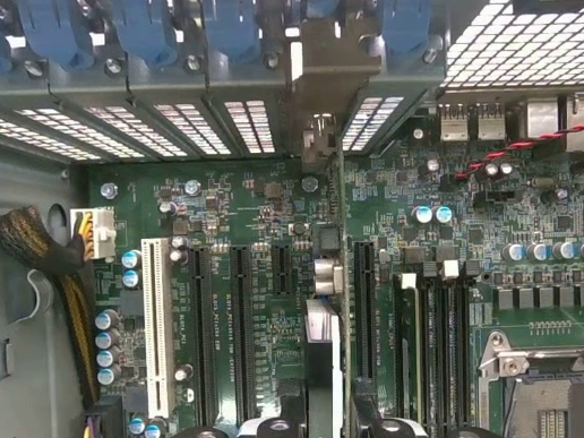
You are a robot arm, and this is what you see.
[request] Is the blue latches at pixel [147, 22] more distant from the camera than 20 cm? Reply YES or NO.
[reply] NO.
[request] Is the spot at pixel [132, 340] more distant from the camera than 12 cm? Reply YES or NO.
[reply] YES.
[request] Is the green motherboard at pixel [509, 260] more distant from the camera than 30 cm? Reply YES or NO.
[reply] NO.
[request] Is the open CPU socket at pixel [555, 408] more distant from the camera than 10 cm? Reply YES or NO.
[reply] YES.
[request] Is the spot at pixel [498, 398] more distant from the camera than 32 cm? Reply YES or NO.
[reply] NO.
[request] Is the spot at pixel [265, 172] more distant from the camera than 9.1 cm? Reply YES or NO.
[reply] YES.
